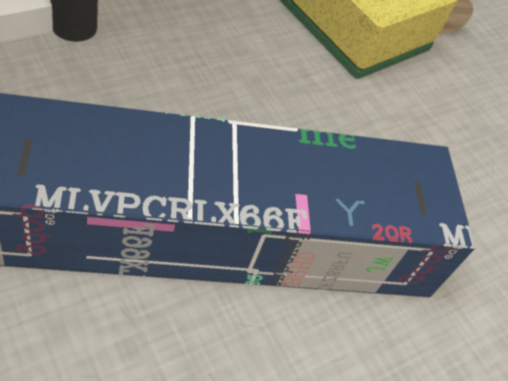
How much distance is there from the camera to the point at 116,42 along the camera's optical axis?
0.305 m

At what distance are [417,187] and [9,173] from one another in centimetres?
13.9

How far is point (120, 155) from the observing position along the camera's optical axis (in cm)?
21.9

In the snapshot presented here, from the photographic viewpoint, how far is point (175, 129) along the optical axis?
23.0 cm

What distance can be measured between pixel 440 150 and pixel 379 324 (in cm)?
7.0

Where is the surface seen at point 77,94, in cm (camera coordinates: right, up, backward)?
(-7.6, 4.1, -28.2)

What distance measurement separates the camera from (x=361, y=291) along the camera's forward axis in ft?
0.826

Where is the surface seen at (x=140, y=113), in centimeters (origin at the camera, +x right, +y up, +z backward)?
(-4.0, 2.7, -23.2)

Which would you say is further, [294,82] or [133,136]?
[294,82]

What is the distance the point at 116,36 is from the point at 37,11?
0.037m

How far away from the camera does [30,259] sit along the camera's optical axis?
0.738ft

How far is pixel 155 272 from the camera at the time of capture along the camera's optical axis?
9.24 inches

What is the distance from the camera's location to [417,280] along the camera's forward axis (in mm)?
246

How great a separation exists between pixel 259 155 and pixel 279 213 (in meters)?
0.025

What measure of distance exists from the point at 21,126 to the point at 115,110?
3.2 cm

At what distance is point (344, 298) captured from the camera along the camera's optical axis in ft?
0.821

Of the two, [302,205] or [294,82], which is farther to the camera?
[294,82]

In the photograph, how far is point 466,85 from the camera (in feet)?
1.119

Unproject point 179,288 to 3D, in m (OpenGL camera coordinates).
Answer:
(-0.027, -0.035, -0.238)

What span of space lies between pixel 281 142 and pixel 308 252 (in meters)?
0.041

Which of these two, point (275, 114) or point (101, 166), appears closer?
point (101, 166)
